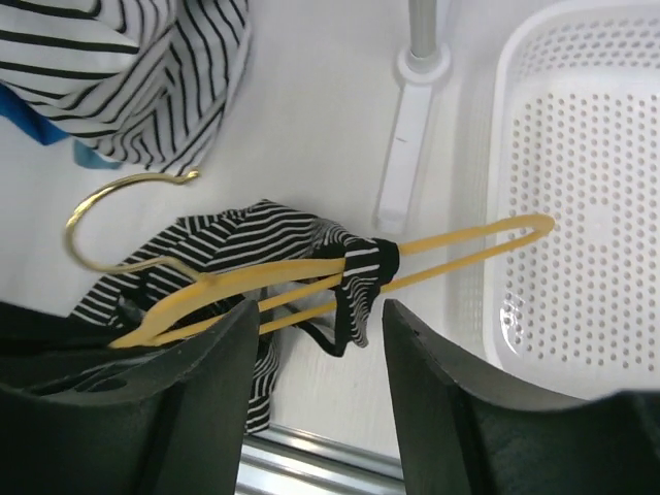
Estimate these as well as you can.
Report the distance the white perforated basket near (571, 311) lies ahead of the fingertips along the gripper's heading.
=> about 4.8 inches
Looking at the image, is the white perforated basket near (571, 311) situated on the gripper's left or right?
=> right
